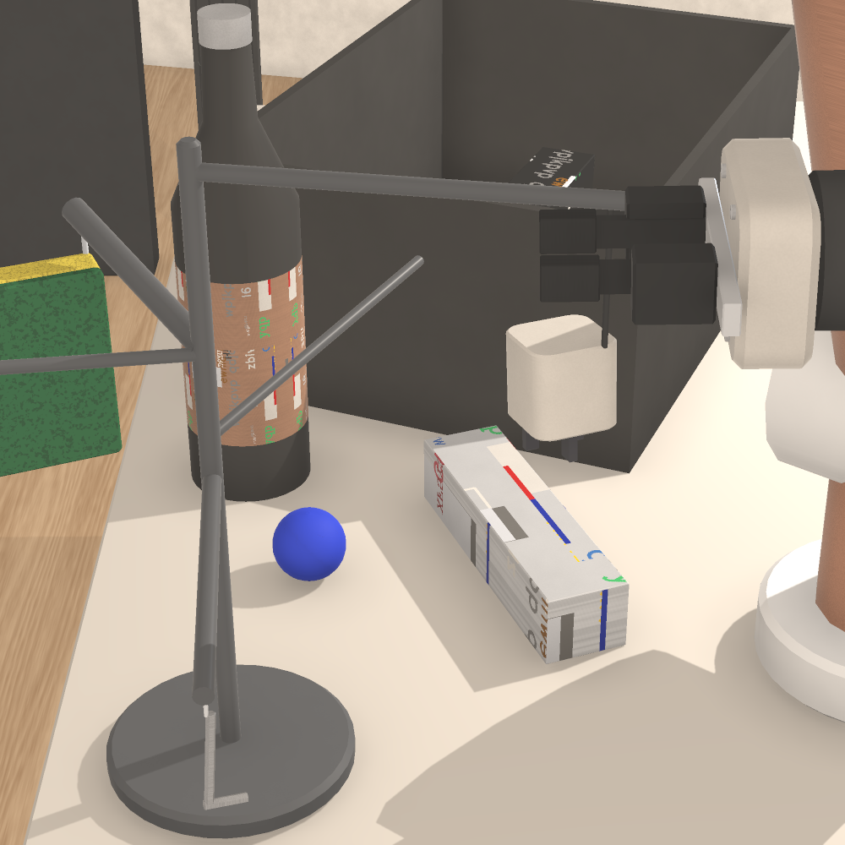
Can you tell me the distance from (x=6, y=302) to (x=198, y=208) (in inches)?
4.90

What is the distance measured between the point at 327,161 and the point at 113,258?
0.536 meters

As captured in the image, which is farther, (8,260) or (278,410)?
(8,260)

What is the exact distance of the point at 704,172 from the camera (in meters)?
1.255

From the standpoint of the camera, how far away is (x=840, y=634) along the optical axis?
1.017 metres

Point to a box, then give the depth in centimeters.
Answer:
(526, 545), 107.9 centimeters

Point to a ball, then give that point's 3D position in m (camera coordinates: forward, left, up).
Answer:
(308, 544), at (1.097, 0.065, -0.069)

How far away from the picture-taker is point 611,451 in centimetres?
122.3

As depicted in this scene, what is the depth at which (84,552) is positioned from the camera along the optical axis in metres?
2.664

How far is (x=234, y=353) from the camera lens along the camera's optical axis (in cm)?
114.7

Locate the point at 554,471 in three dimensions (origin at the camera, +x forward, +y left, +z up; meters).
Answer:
(1.228, -0.084, -0.031)

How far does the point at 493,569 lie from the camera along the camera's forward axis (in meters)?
1.105

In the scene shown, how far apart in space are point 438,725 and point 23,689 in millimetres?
1489

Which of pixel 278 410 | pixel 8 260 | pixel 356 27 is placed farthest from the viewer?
pixel 356 27

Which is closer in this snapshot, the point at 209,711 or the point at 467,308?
the point at 209,711

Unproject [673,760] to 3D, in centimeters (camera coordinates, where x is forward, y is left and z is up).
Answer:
(98.3, -12.8, -17.2)

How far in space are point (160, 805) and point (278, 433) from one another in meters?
0.307

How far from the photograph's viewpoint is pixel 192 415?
46.79 inches

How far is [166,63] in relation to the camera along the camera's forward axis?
4.368 m
